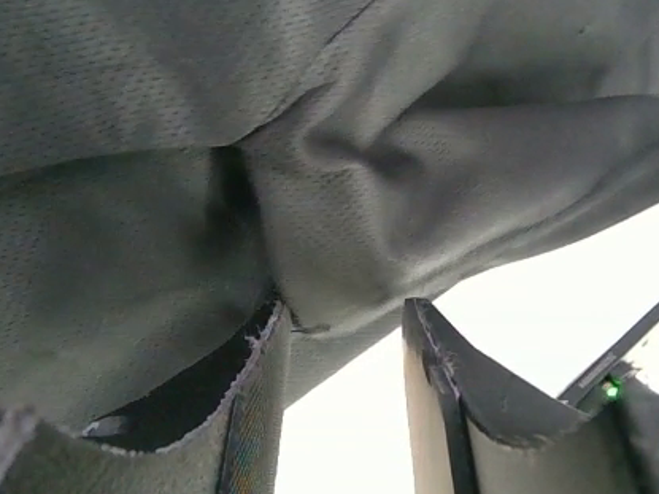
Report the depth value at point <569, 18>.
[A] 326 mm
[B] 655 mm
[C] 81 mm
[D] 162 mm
D
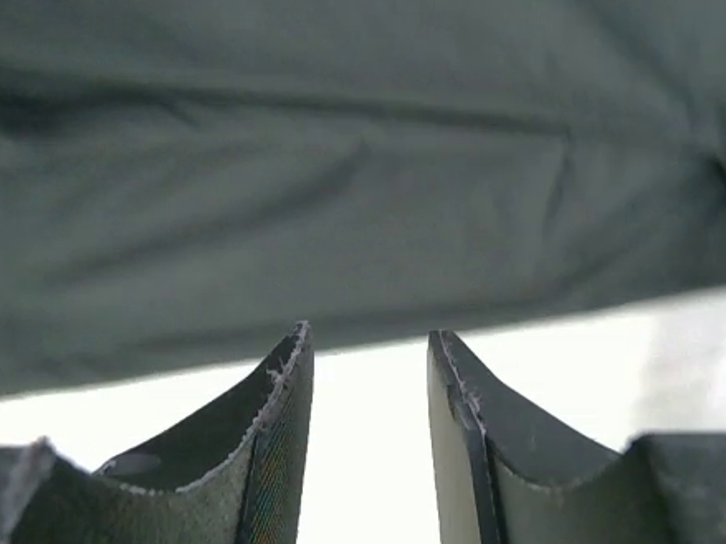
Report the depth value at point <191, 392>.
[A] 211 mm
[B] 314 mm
B
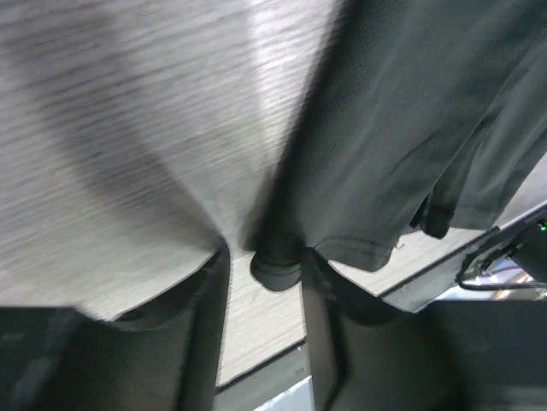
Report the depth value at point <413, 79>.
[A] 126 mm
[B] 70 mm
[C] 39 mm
A
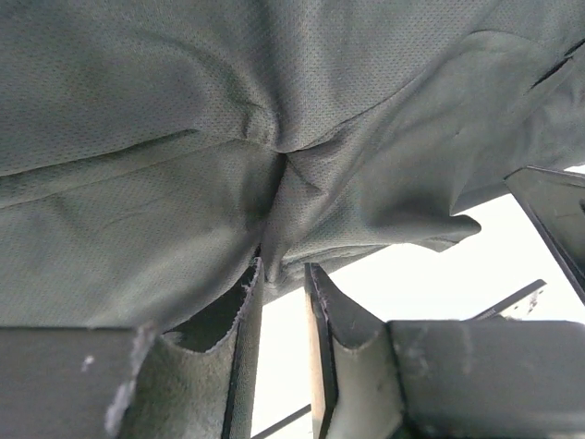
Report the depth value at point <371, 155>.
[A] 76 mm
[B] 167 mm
B
